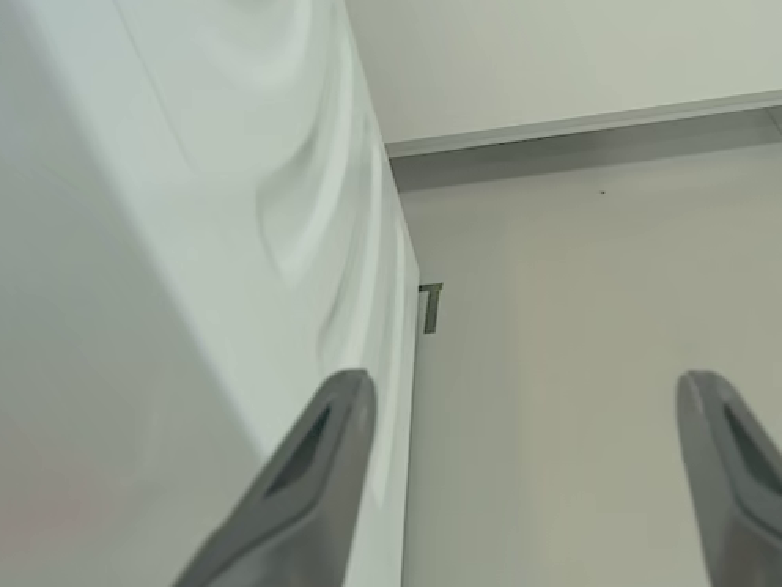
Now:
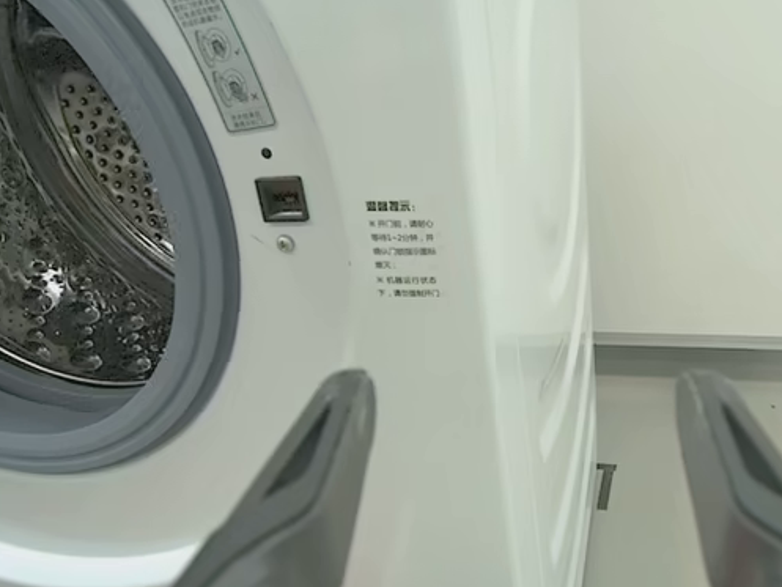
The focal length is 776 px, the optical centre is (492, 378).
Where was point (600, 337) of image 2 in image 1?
[400, 145]
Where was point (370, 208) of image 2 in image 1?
out of view
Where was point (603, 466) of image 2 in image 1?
[427, 287]
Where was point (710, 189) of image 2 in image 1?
out of view
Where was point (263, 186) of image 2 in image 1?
out of view
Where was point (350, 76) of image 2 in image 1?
out of view
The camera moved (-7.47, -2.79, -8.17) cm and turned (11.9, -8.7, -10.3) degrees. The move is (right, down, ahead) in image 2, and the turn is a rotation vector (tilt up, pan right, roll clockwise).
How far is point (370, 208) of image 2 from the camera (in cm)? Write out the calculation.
In image 1: out of view, so can't triangulate
Depth by eye: about 32.1 cm
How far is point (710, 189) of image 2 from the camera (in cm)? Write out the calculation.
In image 1: out of view, so can't triangulate
Depth by eye: about 88.9 cm
